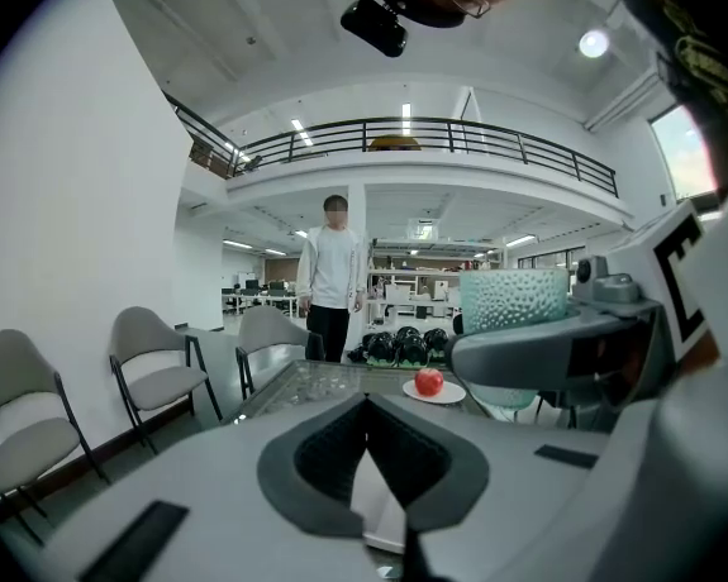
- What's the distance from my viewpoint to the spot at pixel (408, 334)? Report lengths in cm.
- Approximately 211.3 centimetres.
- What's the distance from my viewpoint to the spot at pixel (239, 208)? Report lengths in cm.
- Approximately 301.3 centimetres.
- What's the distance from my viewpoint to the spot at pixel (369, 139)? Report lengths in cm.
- Approximately 260.7 centimetres.
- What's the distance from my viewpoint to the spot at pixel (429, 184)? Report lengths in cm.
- Approximately 225.5 centimetres.
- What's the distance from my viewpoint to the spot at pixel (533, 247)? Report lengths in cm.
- Approximately 484.3 centimetres.
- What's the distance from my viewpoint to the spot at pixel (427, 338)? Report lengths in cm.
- Approximately 227.0 centimetres.
